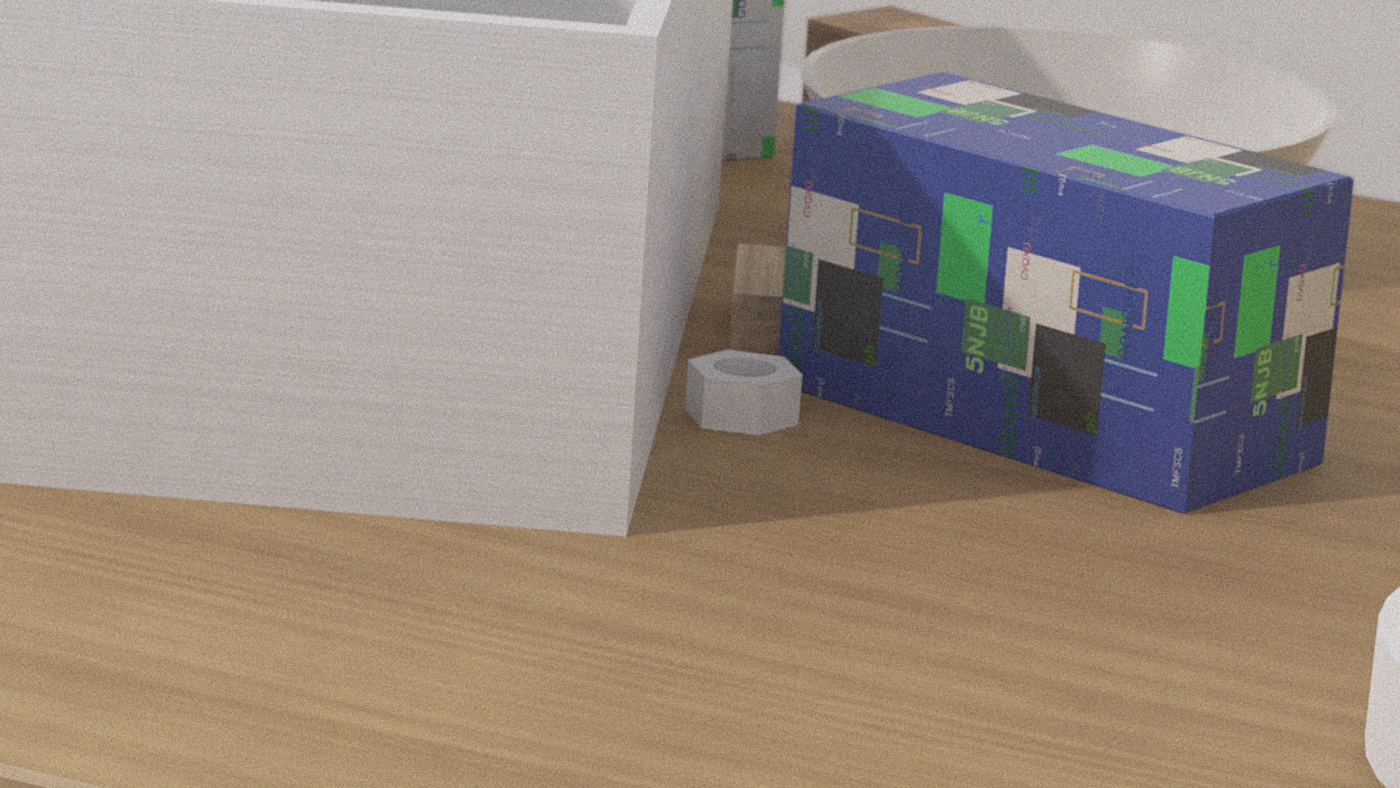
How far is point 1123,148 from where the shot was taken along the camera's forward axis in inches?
45.18

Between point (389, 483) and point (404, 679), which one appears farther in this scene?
point (389, 483)

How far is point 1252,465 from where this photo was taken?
1133 mm

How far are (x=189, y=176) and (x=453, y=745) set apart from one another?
0.179 m

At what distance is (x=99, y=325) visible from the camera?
1.069m

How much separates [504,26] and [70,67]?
10.1cm

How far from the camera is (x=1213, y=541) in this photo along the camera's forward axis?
109.8 cm

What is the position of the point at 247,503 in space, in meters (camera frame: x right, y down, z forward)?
(-0.106, 0.026, 1.079)

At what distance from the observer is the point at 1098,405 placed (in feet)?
3.692

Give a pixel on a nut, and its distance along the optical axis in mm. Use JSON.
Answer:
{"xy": [743, 392], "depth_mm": 1150}

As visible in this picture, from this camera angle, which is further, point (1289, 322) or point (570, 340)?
point (1289, 322)

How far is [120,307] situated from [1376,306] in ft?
1.319

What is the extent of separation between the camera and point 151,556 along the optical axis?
1.041 m

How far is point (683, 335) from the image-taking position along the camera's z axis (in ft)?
4.040

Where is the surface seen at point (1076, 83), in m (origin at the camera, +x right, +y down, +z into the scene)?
(0.115, -0.095, 1.404)

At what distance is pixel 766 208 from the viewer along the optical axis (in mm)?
1361

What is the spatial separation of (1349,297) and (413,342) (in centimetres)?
35.1

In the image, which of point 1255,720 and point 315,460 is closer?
point 1255,720
